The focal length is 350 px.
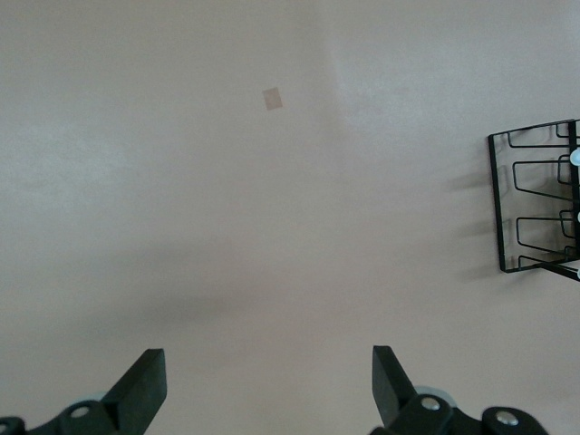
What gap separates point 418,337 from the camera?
0.59 m

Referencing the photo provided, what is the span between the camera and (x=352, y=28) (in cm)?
51.5

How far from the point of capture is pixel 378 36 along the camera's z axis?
1.697 ft

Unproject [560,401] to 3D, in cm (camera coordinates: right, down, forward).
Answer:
(47.1, 31.8, 61.4)

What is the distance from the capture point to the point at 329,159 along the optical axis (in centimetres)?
54.1

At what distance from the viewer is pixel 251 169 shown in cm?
54.0

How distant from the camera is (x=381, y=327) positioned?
1.916 feet

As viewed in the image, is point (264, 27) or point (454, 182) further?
point (454, 182)

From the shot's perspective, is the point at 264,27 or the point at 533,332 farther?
the point at 533,332

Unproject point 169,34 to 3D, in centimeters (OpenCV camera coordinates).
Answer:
(-17.9, -27.2, 50.8)

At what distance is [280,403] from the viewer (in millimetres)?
599

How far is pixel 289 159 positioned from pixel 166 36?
0.25 m

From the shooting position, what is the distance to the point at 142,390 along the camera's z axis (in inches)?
5.02

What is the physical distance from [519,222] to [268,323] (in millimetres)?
440

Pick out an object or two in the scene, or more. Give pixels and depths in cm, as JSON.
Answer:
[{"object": "holder", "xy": [536, 205], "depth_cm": 56.1}]

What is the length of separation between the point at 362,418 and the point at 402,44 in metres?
0.61

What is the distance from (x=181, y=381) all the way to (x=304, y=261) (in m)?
0.29
